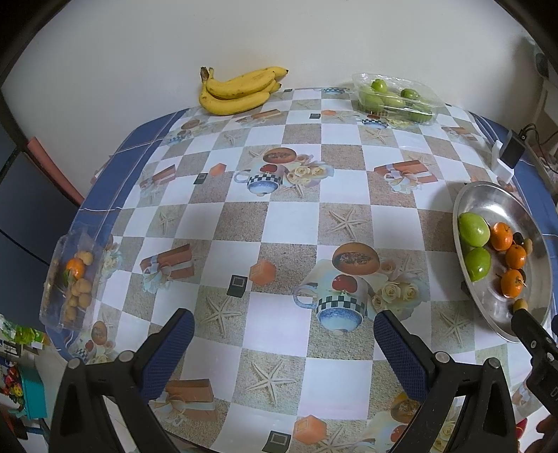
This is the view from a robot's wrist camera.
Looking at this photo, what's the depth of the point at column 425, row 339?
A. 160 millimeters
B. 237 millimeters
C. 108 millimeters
A

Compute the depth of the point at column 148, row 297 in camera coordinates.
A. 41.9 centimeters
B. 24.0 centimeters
B

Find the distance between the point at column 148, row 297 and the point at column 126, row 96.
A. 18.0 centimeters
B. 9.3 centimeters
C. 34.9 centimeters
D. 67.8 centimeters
D

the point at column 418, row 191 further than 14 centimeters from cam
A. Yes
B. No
A

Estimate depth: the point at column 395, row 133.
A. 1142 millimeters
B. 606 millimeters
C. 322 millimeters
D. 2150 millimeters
C

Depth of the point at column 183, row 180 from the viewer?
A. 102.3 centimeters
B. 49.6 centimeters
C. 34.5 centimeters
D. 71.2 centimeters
C

